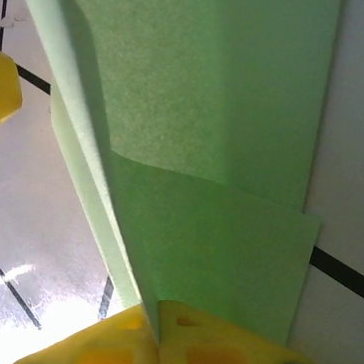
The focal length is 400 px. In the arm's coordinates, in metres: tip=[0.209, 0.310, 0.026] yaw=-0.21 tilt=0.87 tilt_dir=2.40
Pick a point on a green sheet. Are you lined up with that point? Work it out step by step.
Green sheet: pixel (229, 115)
Spot straight below the gripper: (190, 309)
Error right in the picture ≈ 0.012 m
Error up in the picture ≈ 0.049 m
Picture right, in the arm's axes = (cos(yaw), sin(yaw)) = (cos(-0.21), sin(-0.21)) = (0.978, -0.208)
Picture up, in the arm's axes = (-sin(yaw), cos(yaw)) = (0.208, 0.978)
Move = error right × picture right + error up × picture up = 0.012 × (0.978, -0.208) + 0.049 × (0.208, 0.978) = (0.022, 0.045) m
New position = tip + move = (0.209, 0.310) + (0.022, 0.045) = (0.231, 0.355) m
Distance to move = √(0.022² + 0.045²) = 0.050 m
Lined up (within 0.02 m)? 0.050 ≥ 0.02, so no
